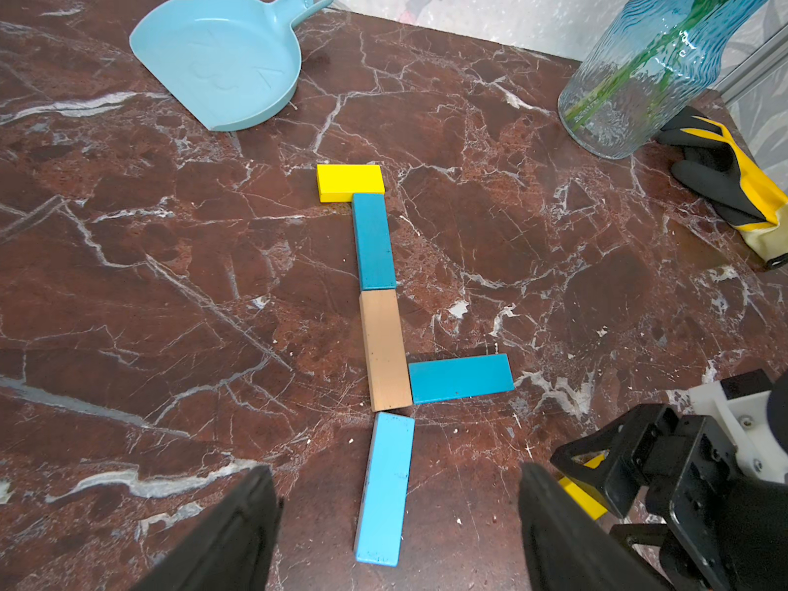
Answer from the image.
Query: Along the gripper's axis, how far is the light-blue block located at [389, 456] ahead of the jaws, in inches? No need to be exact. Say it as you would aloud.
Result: Four inches
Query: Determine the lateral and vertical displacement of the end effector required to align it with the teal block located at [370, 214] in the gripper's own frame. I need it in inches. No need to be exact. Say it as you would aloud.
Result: Left: one inch / up: zero inches
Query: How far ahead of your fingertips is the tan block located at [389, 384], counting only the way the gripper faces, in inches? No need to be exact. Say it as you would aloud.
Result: Five inches
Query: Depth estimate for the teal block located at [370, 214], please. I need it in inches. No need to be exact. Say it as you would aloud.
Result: Twelve inches
